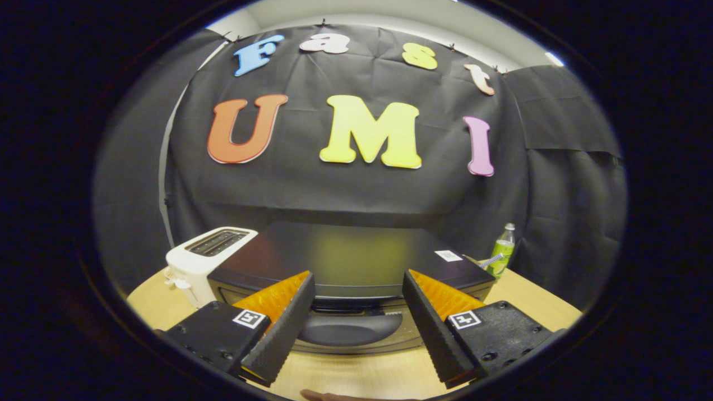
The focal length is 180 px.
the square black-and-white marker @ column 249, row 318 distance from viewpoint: 0.06 m.
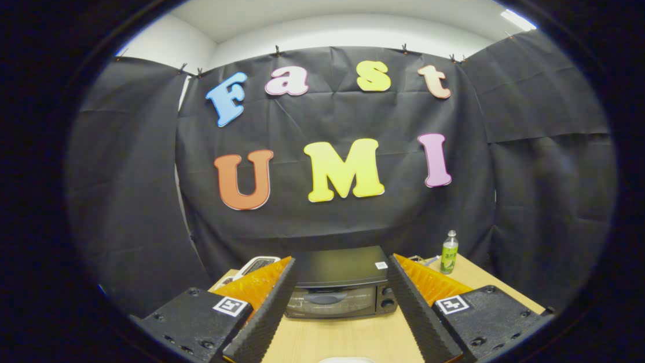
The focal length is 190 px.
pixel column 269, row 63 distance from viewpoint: 0.95 m.
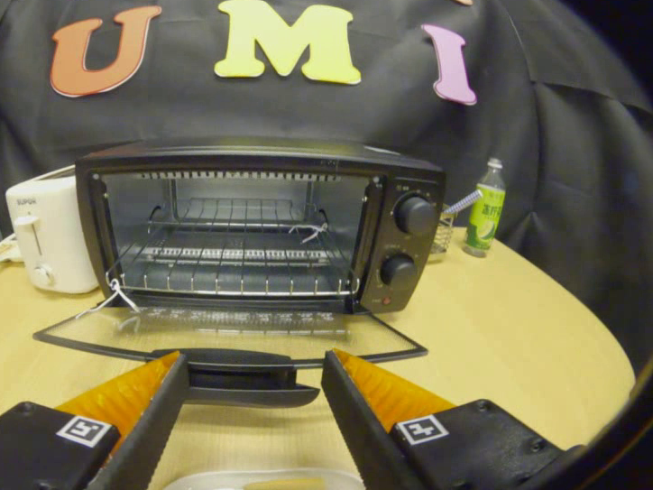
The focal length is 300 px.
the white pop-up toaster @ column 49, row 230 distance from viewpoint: 0.21 m.
